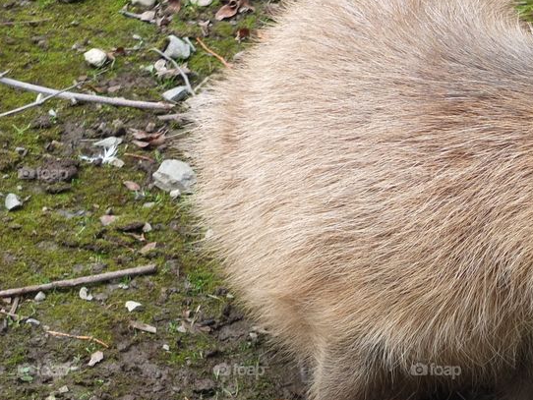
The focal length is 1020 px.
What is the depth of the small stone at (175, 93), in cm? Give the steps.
Edge pixels: (163, 98), (188, 88)
Real size: about 15.1 cm
Size in pixels = sqrt((188 - 163)^2 + (98 - 88)^2) = 27 px
Depth = focal length * real size / size in pixels = 1020 * 15.1 / 27 = 570.4 cm
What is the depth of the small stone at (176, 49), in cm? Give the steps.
Edge pixels: (166, 45), (192, 52)
Real size: about 15.6 cm
Size in pixels = sqrt((192 - 166)^2 + (52 - 45)^2) = 27 px
Depth = focal length * real size / size in pixels = 1020 * 15.6 / 27 = 589.3 cm
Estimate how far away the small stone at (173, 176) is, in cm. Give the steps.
Edge pixels: (151, 177), (194, 177)
Real size: about 22.2 cm
Size in pixels = 194 - 151 = 43 px
Depth = focal length * real size / size in pixels = 1020 * 22.2 / 43 = 526.6 cm
